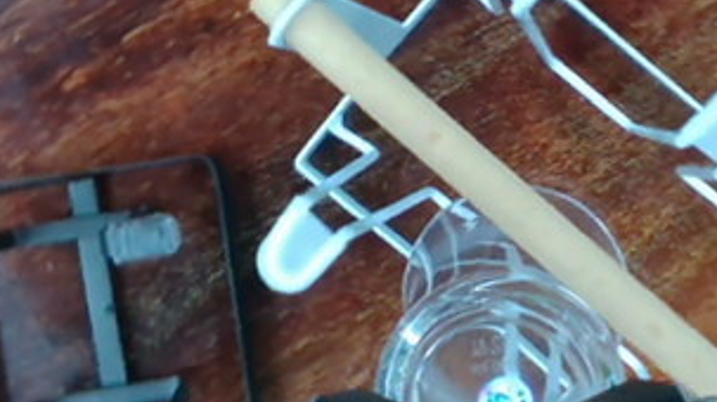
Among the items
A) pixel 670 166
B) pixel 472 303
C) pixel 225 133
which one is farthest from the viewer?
pixel 225 133

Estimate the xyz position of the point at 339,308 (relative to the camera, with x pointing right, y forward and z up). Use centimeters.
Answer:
(-0.8, 49.2, -4.8)

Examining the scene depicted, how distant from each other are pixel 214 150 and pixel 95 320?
0.308ft

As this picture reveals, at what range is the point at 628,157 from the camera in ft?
1.517

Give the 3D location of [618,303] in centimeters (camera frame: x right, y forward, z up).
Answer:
(6.9, 28.2, -2.8)

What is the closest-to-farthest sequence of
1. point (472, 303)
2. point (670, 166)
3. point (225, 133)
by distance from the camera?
point (472, 303), point (670, 166), point (225, 133)

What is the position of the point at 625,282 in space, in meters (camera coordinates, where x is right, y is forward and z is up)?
(0.072, 0.283, -0.022)

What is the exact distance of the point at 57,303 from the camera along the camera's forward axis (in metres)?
0.514

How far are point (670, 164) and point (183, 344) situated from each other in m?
0.235

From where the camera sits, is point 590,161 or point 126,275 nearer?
point 590,161

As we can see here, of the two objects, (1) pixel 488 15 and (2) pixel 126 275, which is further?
(2) pixel 126 275

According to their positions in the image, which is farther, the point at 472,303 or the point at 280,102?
the point at 280,102

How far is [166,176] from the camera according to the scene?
1.636 ft

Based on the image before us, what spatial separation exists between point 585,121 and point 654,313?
19.5 cm

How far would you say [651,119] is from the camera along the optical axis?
45.8 cm

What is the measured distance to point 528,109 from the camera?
1.535 feet

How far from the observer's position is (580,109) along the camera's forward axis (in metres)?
0.464

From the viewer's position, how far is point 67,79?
50.2 centimetres

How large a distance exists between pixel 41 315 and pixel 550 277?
11.21 inches

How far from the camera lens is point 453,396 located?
0.318m

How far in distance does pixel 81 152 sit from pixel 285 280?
21.5 cm

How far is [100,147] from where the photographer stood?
1.651ft

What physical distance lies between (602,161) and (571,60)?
47mm
